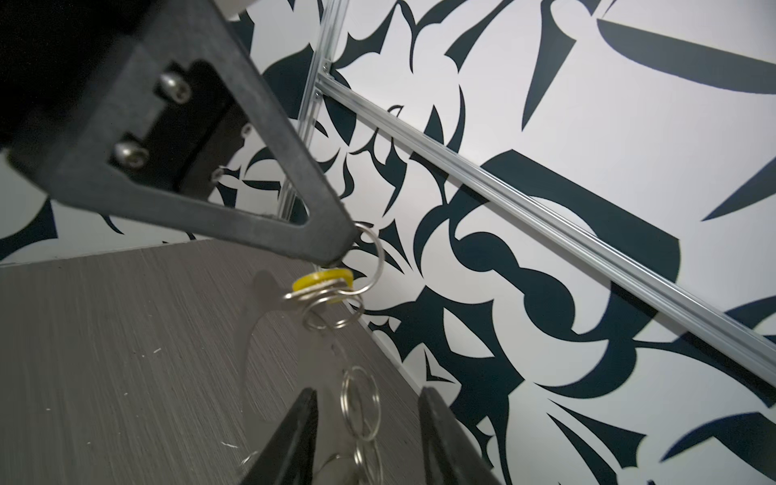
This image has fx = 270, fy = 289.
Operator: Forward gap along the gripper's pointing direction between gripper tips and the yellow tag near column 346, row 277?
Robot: 0.019 meters.
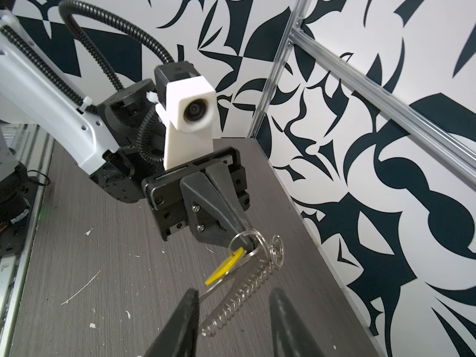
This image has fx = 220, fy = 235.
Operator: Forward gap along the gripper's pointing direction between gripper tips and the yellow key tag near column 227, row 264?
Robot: 0.050 meters.
